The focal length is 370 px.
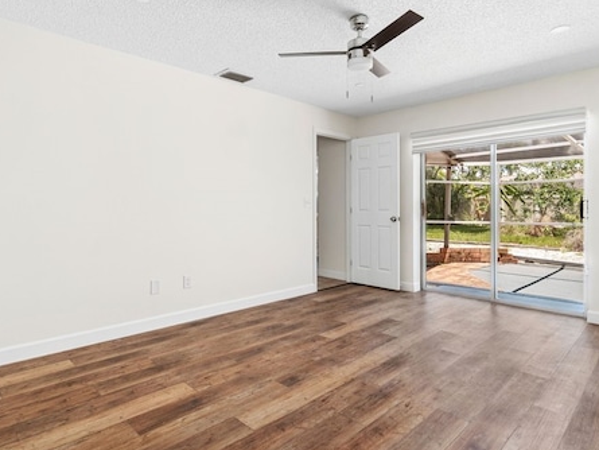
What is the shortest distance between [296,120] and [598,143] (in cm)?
336

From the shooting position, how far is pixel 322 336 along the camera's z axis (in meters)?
3.40

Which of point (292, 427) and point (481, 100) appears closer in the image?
point (292, 427)

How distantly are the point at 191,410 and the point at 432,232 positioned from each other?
416 cm

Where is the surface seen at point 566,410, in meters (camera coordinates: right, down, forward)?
(1.53, 1.06, 2.11)

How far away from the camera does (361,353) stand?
2983 mm

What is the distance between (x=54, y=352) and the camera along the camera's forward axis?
3.10m

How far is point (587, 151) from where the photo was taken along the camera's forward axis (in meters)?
3.66

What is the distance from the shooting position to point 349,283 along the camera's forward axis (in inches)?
225

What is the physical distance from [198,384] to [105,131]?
2.28 m

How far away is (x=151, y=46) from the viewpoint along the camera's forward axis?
3232 mm

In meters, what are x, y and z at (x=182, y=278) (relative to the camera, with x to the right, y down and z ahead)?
(-1.18, 0.53, 3.84)

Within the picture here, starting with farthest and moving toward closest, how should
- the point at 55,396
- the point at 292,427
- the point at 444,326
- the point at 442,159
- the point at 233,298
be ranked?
1. the point at 442,159
2. the point at 233,298
3. the point at 444,326
4. the point at 55,396
5. the point at 292,427

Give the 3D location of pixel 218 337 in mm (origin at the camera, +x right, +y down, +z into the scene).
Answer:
(-716, 1001, 3407)

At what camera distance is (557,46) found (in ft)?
10.1

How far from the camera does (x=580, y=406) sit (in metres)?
2.15

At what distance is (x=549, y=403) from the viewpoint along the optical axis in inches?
86.3

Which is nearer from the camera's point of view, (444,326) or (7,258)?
(7,258)

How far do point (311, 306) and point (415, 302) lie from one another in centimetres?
127

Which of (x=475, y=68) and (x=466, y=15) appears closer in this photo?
(x=466, y=15)

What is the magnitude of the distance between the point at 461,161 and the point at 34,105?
4.89 m

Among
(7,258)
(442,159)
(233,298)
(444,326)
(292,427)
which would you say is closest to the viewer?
(292,427)

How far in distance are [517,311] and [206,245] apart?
3491 mm
